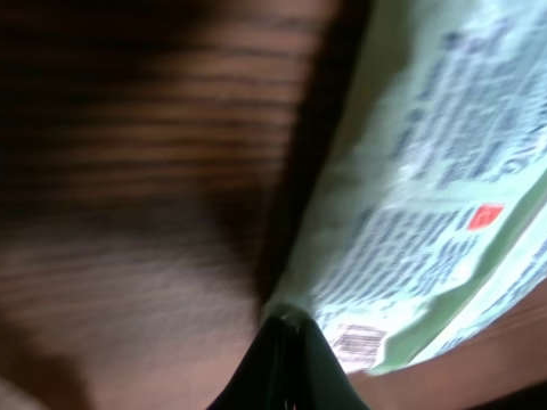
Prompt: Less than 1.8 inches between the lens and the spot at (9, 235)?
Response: No

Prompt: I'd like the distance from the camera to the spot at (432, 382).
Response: About 8.9 inches from the camera.

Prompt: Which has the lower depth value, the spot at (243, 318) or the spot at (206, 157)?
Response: The spot at (206, 157) is nearer.

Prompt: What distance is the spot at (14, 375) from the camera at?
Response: Approximately 3.6 inches.

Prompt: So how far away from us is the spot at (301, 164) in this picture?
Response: Depth: 2.8 inches.

